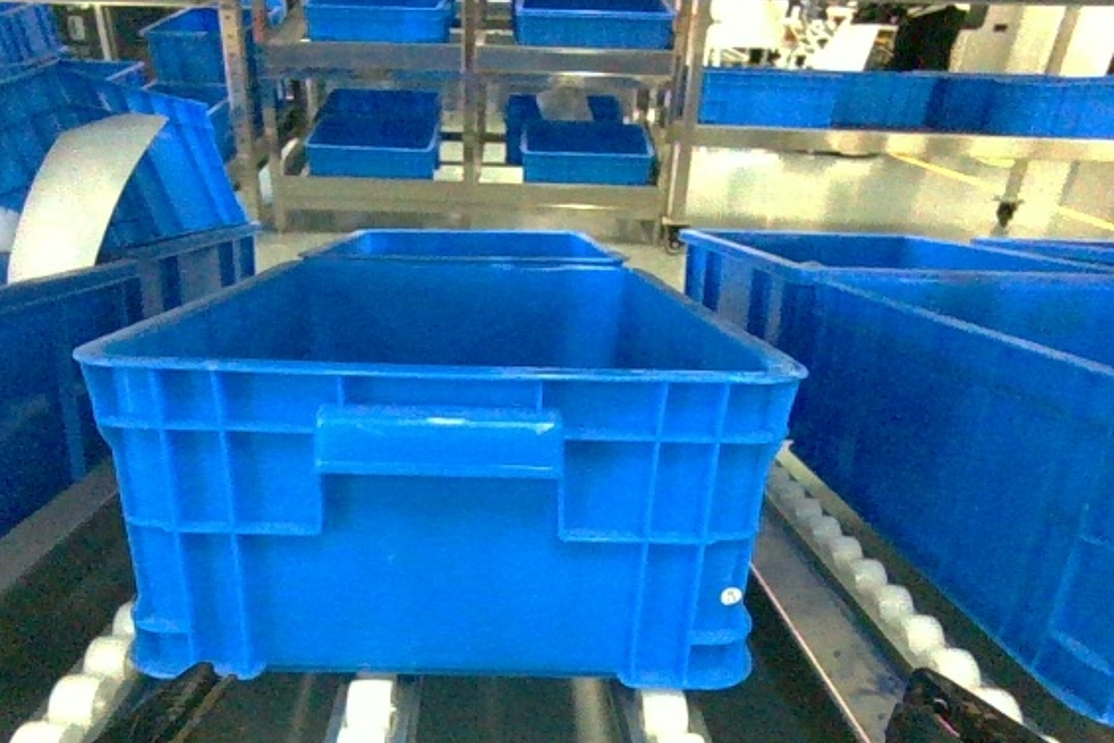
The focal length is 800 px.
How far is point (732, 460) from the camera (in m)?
0.345
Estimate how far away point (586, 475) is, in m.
0.344
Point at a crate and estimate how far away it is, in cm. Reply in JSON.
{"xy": [444, 546], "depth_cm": 35.9}
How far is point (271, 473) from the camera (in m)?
0.344
